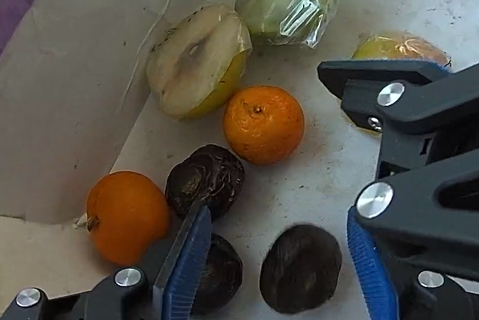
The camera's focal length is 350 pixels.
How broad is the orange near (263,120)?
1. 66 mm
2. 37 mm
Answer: 2.
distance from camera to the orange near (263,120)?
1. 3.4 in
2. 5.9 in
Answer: 2.
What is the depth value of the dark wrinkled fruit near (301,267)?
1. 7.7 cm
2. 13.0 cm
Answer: 2.
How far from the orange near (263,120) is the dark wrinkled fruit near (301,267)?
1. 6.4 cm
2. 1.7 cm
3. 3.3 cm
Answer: 1.
